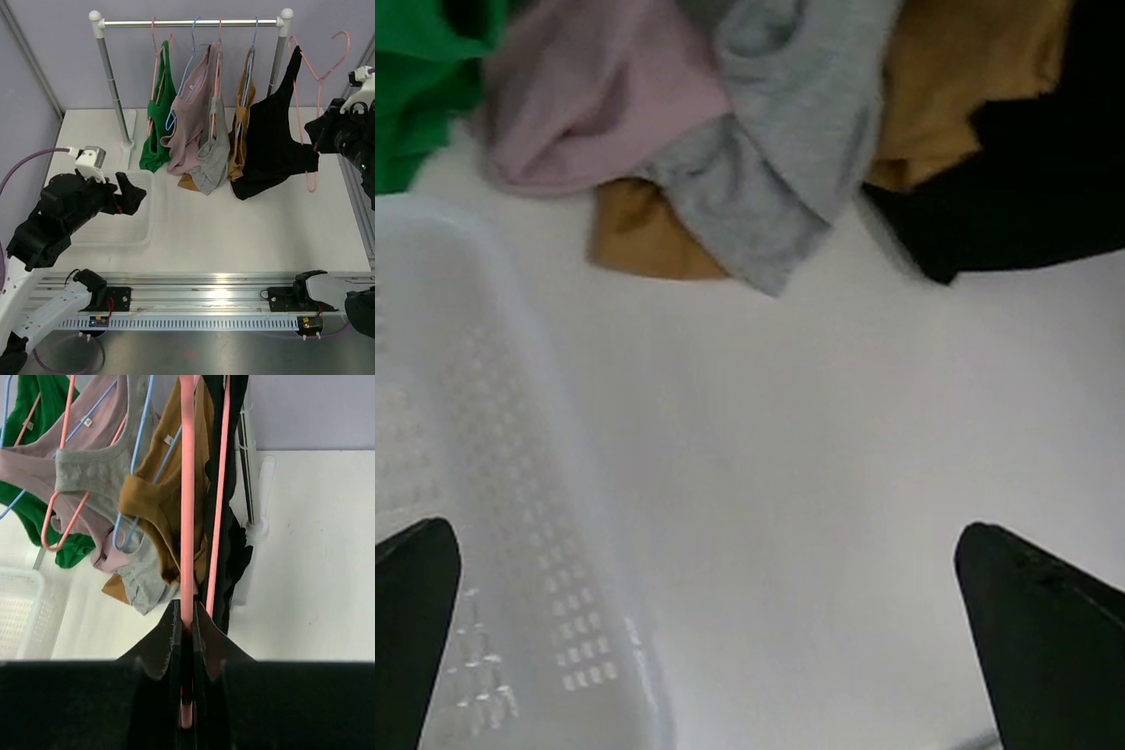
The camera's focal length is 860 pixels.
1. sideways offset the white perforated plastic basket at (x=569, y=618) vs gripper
2.5 inches to the left
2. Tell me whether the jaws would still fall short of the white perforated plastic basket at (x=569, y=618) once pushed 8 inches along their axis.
No
